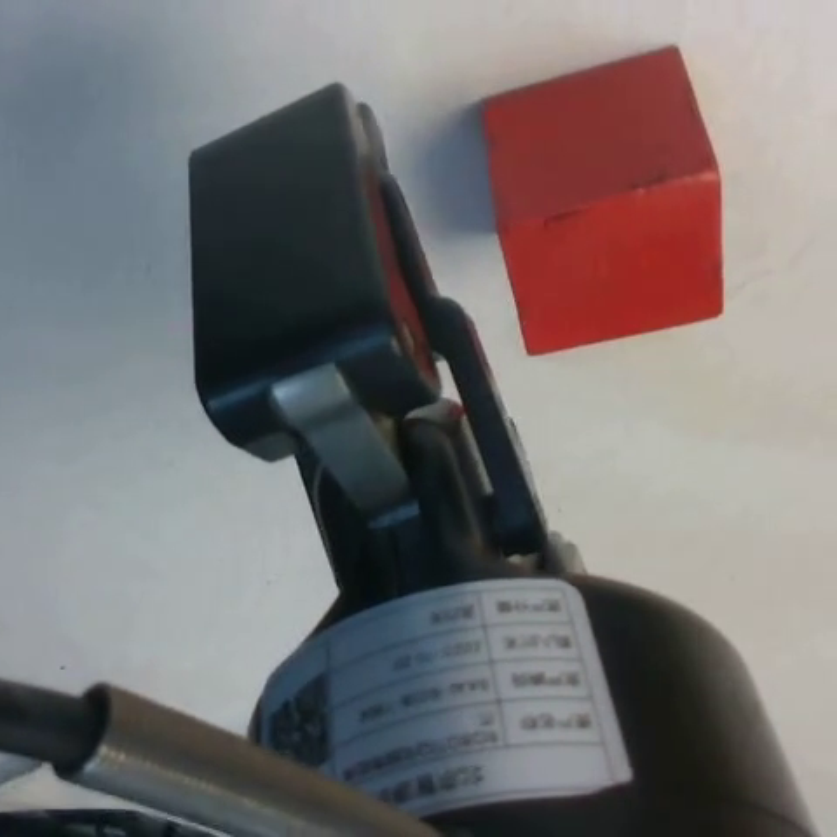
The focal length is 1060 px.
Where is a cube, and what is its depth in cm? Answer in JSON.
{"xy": [602, 203], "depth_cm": 24.7}
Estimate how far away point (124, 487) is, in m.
0.428
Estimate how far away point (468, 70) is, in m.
0.275
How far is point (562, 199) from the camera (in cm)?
25.1
